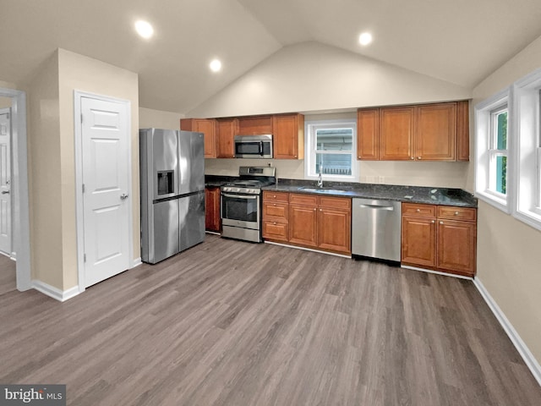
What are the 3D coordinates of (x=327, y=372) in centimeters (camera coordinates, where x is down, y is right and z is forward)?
(116, 39, 207)

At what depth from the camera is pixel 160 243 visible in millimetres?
4137

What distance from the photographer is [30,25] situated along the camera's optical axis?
263cm

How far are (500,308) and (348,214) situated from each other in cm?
199

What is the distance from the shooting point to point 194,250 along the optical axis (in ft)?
15.4

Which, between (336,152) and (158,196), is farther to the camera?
(336,152)

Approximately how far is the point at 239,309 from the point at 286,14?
11.6 feet

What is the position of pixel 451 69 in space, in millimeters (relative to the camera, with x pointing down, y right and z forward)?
(-1477, 2012, 3340)

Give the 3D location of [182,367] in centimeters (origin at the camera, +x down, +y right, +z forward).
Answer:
(115, -62, 211)

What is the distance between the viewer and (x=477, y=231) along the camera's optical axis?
3.47m

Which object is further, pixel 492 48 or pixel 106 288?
pixel 106 288

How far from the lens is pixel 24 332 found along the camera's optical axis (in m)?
2.53

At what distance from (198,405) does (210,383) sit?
0.19 meters

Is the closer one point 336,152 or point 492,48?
point 492,48

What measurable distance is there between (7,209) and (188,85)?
328 cm

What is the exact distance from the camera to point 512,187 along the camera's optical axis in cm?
247

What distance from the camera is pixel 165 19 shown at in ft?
10.6

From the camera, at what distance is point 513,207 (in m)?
2.46

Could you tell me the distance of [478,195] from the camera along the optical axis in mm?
3428

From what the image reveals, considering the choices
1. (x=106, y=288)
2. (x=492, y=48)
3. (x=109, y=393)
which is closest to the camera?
(x=109, y=393)

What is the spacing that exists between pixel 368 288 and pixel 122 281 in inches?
113

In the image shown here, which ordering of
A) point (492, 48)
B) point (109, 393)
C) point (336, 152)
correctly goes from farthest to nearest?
1. point (336, 152)
2. point (492, 48)
3. point (109, 393)

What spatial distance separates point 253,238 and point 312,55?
3.02 m
